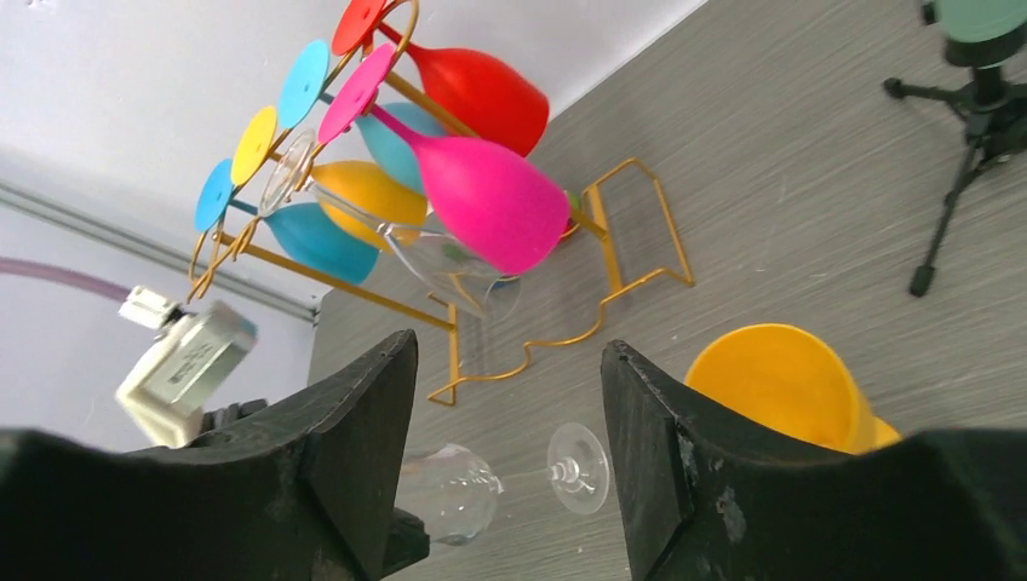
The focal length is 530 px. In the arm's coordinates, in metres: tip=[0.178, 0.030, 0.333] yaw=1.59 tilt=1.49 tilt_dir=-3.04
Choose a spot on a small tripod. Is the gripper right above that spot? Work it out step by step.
Small tripod: pixel (986, 103)
Where the gripper would land: (844, 509)
Offset right in the image ≈ 0.163 m
Offset up in the image ≈ 0.204 m
Image right, in the arm's axes = (cos(yaw), sin(yaw)) = (cos(1.59), sin(1.59)) = (-0.019, 1.000)
Image up, in the arm's axes = (-sin(yaw), cos(yaw)) = (-1.000, -0.019)
Move = offset right · image right + offset up · image up = 0.163 · (-0.019, 1.000) + 0.204 · (-1.000, -0.019) = (-0.207, 0.159) m
Target = tip + move = (0.178, 0.030) + (-0.207, 0.159) = (-0.029, 0.189) m
Distance to move = √((-0.207)² + 0.159²) = 0.261 m
Lined up (within 0.02 m)? 0.261 ≥ 0.02, so no
